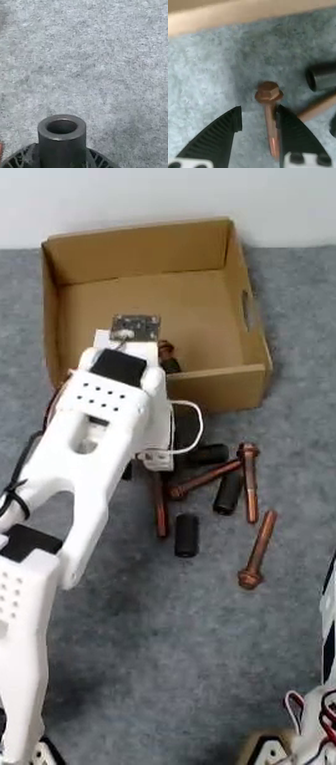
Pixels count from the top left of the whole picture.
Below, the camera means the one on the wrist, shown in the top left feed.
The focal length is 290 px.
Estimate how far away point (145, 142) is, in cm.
25.0
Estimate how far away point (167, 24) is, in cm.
32.4
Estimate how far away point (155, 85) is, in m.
0.281
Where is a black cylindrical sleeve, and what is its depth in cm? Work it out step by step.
Position in the image: (61, 164)
Edge pixels: (41, 162), (85, 161)
Size in pixels = sqrt((85 - 41)^2 + (162 - 161)^2) = 44 px
True size ≈ 1.8 cm
Depth = focal length * true size / size in pixels = 290 * 1.8 / 44 = 11.9 cm
